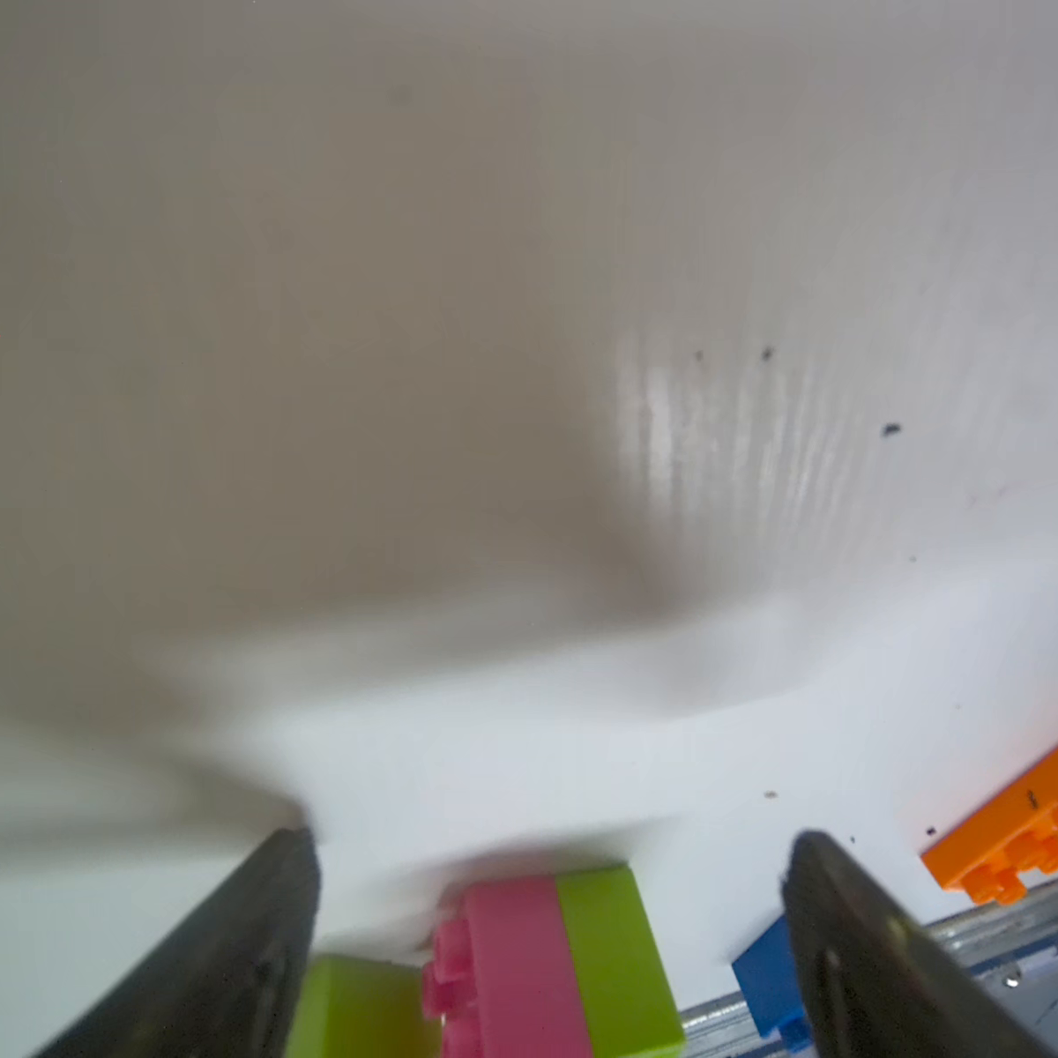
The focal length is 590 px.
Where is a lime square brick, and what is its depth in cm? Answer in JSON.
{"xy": [634, 1023], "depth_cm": 11.1}
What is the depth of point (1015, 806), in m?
0.16
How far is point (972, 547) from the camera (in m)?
0.10
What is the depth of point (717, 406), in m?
0.07
